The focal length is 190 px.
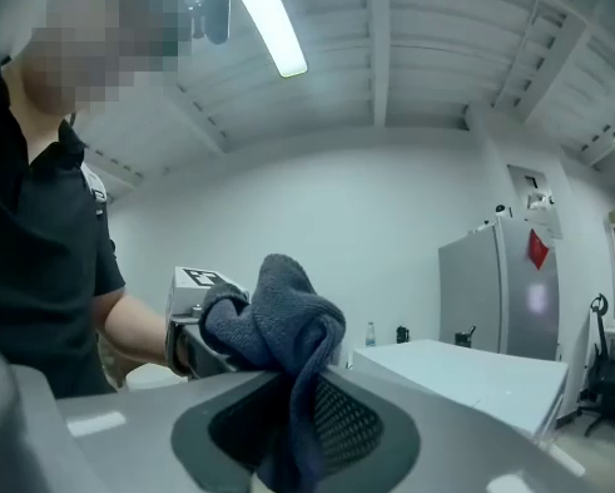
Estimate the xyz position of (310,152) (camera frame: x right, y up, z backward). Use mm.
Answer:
(25, 894, -1732)

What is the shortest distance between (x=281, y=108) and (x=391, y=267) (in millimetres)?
1780

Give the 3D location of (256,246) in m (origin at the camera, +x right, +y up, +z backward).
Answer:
(-0.447, 0.005, -1.618)

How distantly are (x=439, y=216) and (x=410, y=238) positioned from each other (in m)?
0.310

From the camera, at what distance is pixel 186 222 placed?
1.918 metres

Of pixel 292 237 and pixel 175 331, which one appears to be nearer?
pixel 175 331

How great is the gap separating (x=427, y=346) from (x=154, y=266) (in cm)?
261.4

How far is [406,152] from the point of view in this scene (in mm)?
1498

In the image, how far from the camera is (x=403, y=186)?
1.428 meters

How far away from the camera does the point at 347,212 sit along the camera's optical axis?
1489 millimetres

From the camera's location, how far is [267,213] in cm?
167.1

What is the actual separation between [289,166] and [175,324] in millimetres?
1800

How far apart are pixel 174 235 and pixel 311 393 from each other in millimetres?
2394

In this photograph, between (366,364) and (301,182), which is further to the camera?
(301,182)

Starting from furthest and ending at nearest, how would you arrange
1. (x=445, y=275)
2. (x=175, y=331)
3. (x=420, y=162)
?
(x=420, y=162) → (x=445, y=275) → (x=175, y=331)

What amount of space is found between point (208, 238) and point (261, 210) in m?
0.622

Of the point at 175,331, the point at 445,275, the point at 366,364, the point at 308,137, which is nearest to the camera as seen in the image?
the point at 175,331

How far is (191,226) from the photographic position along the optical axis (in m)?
1.880

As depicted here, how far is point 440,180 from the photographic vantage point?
136.5 cm

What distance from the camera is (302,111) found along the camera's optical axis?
5.616 ft

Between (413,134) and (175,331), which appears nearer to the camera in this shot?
(175,331)

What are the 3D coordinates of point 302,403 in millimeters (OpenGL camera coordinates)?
(-3, -85, -83)

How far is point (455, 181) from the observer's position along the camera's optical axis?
1.330 m
